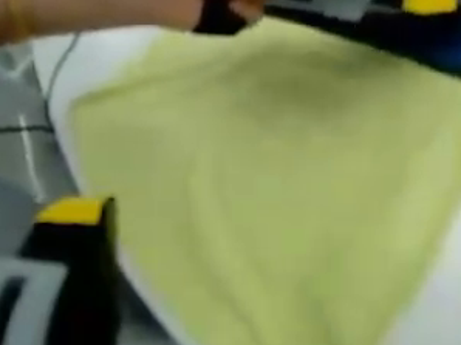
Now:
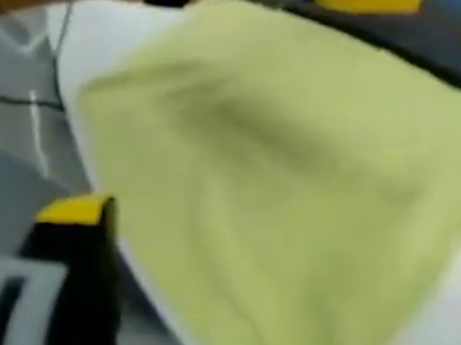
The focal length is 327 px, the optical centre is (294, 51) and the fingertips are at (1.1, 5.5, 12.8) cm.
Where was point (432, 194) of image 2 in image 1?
[419, 179]
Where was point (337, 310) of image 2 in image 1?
[332, 307]
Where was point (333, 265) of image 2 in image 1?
[327, 260]
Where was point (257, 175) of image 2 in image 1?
[250, 173]
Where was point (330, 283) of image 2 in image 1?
[324, 280]
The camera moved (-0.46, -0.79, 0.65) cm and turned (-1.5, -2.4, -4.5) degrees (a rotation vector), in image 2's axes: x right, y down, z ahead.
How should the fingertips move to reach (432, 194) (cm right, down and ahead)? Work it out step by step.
Same point in image 1: (419, 179)
Lens distortion: too large to triangulate
Estimated depth ≈ 16.6 cm
Right of the camera ≈ 8.1 cm
Down from the camera ≈ 8.3 cm
Offset = (right, down, depth) - fingertips = (8.1, 8.3, 16.6) - (1.1, 5.5, 12.8) = (7.0, 2.8, 3.8) cm
Between the fingers? no
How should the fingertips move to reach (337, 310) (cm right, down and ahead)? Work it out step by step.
Same point in image 1: (332, 307)
Lens distortion: too large to triangulate
Estimated depth ≈ 13.0 cm
Right of the camera ≈ 2.2 cm
Down from the camera ≈ 13.5 cm
Offset = (right, down, depth) - fingertips = (2.2, 13.5, 13.0) - (1.1, 5.5, 12.8) = (1.1, 8.0, 0.2) cm
Between the fingers? no
